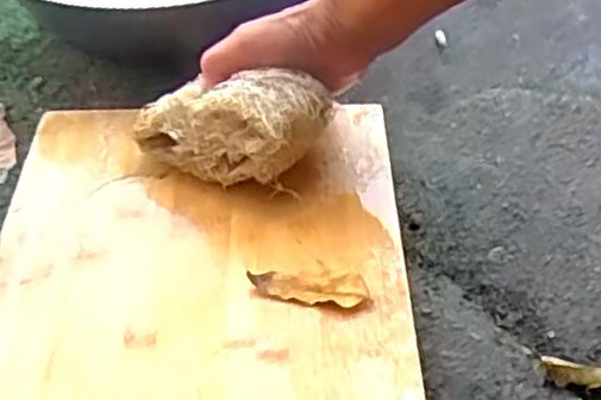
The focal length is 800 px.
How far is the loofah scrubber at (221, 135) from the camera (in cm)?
52.4
